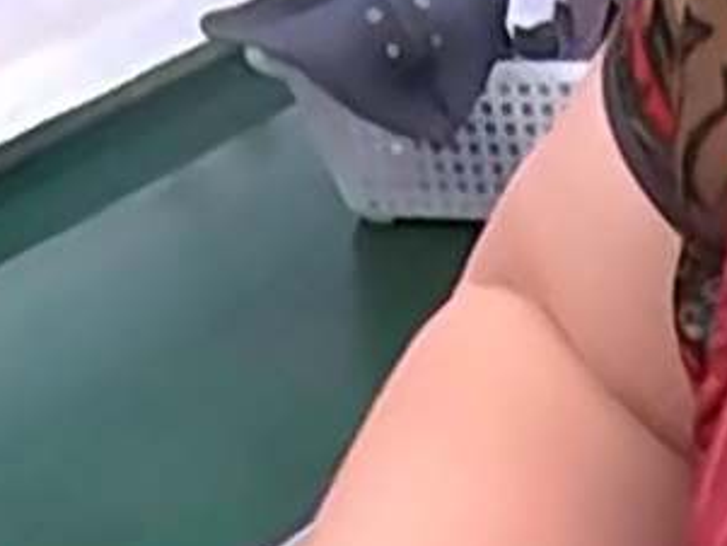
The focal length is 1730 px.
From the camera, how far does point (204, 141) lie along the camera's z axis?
1.089 metres

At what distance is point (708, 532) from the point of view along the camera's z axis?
282mm

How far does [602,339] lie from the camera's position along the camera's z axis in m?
0.332

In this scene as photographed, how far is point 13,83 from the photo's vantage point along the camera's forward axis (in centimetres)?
116.8

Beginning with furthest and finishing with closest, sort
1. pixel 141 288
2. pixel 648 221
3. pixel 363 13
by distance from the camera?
pixel 141 288 > pixel 363 13 > pixel 648 221

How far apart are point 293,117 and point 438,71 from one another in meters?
0.314

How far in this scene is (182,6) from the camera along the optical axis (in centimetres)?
127.4

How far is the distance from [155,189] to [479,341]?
724 millimetres

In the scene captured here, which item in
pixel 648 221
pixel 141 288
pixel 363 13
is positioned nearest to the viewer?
pixel 648 221

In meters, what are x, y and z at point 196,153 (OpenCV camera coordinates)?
(-0.104, -0.075, 1.087)

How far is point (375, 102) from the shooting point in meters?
0.786

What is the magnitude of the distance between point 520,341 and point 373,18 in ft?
1.564

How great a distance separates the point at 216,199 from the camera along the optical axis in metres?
1.084

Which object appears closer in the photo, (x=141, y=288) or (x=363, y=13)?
(x=363, y=13)

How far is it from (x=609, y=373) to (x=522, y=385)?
1.8 cm

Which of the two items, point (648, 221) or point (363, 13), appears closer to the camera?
point (648, 221)

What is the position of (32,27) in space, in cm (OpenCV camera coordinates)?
(-22.8, -16.9, 120.6)

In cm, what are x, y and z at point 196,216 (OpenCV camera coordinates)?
(-10.3, -3.5, 107.5)

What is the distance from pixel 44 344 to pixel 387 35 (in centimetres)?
31.4

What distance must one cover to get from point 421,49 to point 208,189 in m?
0.308

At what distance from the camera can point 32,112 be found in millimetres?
1157

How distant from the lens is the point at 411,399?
0.362 meters

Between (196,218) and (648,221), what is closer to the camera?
(648,221)
